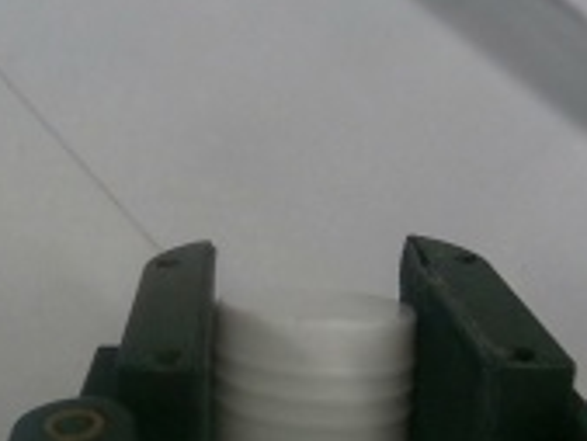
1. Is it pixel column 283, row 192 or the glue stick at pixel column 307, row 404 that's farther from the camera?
pixel column 283, row 192
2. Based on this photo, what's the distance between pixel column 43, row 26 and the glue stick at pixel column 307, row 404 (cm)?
about 13.4cm
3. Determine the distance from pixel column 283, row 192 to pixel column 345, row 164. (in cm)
about 1.5cm
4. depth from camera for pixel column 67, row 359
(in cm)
about 15.4cm
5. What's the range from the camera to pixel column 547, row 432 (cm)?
about 7.5cm
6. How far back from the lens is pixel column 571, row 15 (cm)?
about 18.4cm
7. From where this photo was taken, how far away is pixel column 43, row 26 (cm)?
about 18.3cm
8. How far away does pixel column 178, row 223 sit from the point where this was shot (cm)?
about 16.5cm
